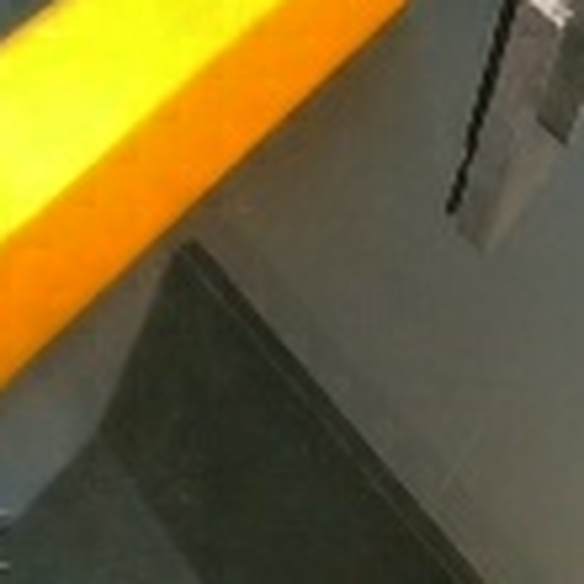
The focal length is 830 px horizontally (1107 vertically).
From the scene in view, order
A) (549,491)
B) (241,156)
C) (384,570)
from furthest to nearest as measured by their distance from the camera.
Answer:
(241,156), (549,491), (384,570)

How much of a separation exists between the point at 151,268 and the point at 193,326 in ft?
0.151

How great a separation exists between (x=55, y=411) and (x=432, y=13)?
0.146 meters

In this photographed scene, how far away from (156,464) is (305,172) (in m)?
0.079

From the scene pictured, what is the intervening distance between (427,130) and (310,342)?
0.064 metres

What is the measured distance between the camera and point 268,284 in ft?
0.701

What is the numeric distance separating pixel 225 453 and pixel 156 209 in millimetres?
60

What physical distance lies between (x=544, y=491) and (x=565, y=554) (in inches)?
0.44

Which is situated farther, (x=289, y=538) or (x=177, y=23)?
(x=177, y=23)

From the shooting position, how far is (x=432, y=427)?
0.658 feet

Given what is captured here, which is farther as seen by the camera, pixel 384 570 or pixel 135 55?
pixel 135 55

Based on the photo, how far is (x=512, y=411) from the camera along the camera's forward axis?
20.4 centimetres

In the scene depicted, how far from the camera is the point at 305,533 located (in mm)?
162

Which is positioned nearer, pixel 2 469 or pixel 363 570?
pixel 363 570

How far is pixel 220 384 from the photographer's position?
168 mm

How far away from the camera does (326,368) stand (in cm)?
20.5

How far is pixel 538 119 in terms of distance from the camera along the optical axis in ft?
0.403

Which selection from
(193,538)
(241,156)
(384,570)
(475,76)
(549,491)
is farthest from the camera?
(475,76)

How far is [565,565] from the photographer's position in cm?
19.0

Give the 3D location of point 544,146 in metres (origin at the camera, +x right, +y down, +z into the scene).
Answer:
(0.039, -0.017, 0.131)

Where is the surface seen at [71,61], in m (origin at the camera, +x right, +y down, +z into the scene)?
(-0.052, -0.041, 0.190)

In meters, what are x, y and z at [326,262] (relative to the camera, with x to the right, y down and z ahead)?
(0.009, -0.006, 0.217)

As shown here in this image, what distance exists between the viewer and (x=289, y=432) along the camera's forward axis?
0.162 meters
